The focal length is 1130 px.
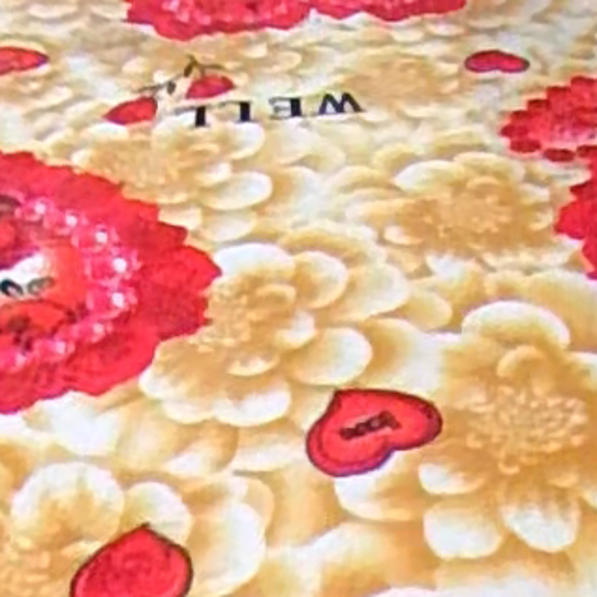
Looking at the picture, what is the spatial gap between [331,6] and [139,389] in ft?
1.962

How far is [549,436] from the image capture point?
586 mm

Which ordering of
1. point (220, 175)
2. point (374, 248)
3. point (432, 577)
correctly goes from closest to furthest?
point (432, 577) → point (374, 248) → point (220, 175)

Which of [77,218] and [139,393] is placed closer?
[139,393]

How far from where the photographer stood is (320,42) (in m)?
1.041

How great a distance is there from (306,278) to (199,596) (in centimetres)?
25.4

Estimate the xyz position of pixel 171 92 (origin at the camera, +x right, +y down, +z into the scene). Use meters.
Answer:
(-0.110, -0.180, 0.985)

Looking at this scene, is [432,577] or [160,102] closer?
[432,577]

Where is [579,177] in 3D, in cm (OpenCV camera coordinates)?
(20.3, -8.7, 79.7)

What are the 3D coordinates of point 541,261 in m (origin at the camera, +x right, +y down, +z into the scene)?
(0.156, -0.023, 0.716)

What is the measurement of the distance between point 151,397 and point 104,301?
110 millimetres

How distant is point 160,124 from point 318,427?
1.365 feet

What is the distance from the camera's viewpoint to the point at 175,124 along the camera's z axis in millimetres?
941

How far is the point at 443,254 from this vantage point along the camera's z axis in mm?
742

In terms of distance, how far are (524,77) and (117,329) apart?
0.432 m

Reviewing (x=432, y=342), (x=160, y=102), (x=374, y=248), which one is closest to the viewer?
(x=432, y=342)

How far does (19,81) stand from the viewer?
102.5 cm

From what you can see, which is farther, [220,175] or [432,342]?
[220,175]

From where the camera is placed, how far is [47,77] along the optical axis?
1.030 m

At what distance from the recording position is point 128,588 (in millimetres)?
536

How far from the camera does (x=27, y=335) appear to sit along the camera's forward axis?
0.716 m

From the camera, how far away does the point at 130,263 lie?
766 mm

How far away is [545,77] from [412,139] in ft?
0.480
